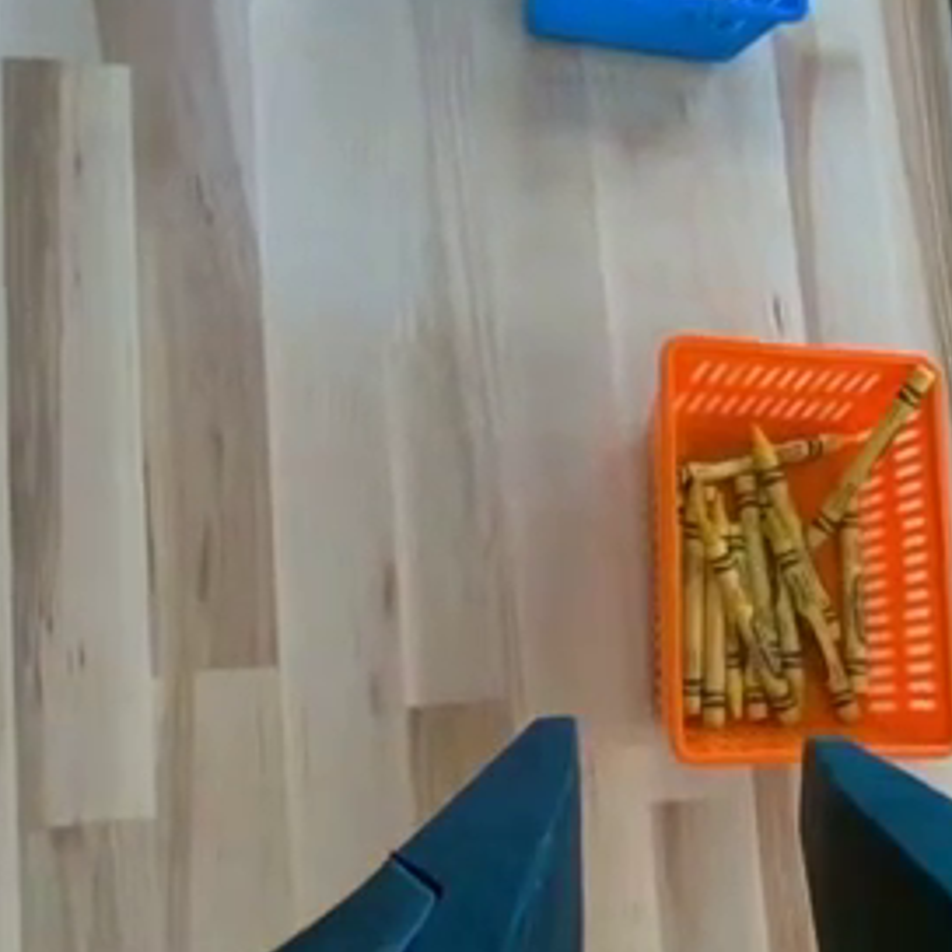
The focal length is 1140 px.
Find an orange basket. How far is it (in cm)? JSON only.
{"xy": [796, 390], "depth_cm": 43.7}
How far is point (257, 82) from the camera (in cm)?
43.7
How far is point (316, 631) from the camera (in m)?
0.41
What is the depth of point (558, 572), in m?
0.44
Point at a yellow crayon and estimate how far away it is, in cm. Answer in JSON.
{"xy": [915, 390], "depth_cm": 43.1}
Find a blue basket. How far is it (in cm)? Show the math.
Position in the image: (673, 22)
Endpoints: (526, 7), (806, 7)
Size in the image = 806 - 526 = 280 px
Actual size ≈ 11.1 cm
Depth = focal length × actual size / size in the image = 1140 × 11.1 / 280 = 45.2 cm
